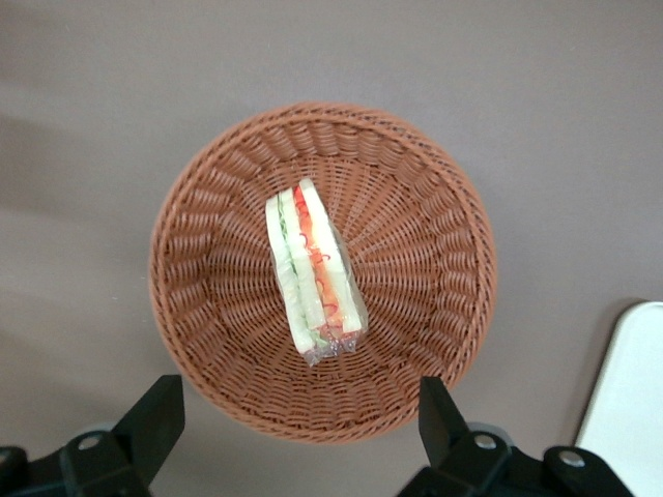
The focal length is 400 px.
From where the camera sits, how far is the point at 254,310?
386 mm

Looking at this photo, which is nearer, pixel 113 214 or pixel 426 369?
pixel 426 369

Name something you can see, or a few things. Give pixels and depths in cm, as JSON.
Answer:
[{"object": "cream tray", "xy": [632, 393], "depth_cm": 40.4}, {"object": "round reddish-brown basket", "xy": [198, 312], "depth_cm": 37.4}, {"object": "sandwich", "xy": [312, 281], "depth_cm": 28.3}]

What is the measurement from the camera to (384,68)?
0.369 meters

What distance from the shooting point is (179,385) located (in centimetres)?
14.9

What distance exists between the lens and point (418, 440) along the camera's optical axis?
1.365 feet

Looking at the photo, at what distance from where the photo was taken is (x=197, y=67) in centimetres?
37.0

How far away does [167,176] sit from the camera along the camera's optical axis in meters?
0.383

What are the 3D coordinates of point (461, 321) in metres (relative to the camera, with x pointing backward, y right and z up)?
(-0.352, 0.112, -0.059)

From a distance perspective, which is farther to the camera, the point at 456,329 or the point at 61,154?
the point at 61,154

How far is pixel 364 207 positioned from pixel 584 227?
0.217 metres

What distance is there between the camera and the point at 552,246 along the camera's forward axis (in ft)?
1.277

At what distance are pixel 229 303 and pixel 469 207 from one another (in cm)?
23.7

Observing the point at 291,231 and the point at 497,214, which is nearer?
the point at 291,231

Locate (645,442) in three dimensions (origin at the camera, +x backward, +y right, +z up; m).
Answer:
(-0.411, 0.319, -0.194)

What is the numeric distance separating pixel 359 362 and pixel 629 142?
0.330m

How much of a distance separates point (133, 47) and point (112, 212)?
15.5 centimetres

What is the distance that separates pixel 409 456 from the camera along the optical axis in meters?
0.419
